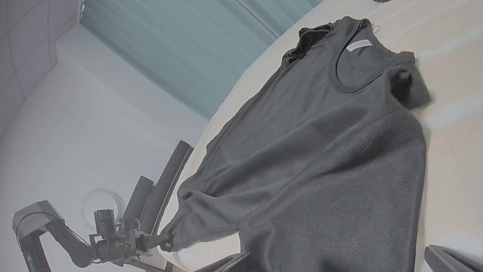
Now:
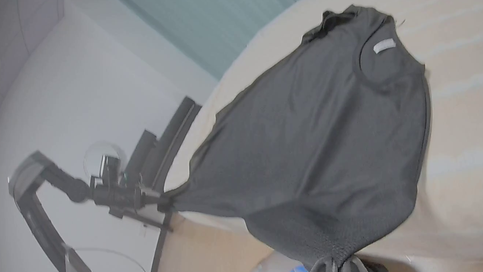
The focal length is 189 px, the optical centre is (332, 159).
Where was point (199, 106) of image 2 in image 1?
[193, 148]
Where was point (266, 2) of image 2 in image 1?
[249, 41]
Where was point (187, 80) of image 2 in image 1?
[180, 124]
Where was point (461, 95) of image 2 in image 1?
[471, 116]
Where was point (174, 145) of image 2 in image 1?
[170, 189]
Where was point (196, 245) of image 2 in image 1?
out of view
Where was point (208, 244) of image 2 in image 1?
out of view
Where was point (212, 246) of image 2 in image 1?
out of view
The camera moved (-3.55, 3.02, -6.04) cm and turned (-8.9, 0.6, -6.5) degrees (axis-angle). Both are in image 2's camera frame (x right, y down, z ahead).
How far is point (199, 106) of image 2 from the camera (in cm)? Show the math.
In image 1: (193, 148)
Lens distortion: too large to triangulate
Depth ≈ 207.7 cm
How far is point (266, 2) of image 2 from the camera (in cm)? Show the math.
In image 1: (249, 41)
Lens distortion: too large to triangulate
Depth ≈ 136.9 cm
